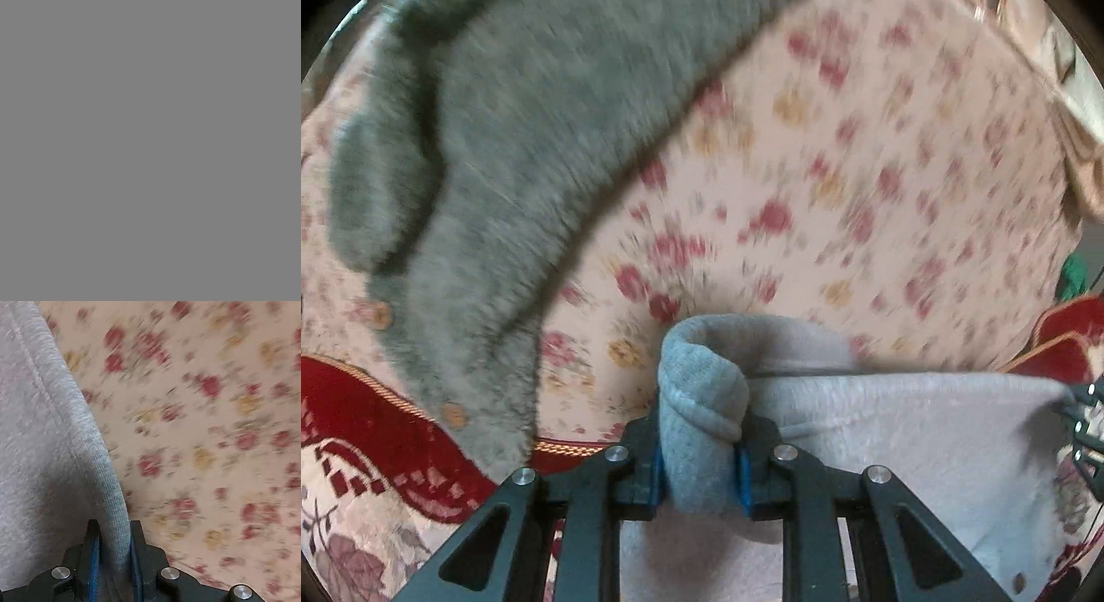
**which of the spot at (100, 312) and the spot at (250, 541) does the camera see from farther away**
The spot at (250, 541)

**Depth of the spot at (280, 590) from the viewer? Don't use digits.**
Twenty-eight centimetres

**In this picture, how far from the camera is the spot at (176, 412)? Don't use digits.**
Twenty-six centimetres

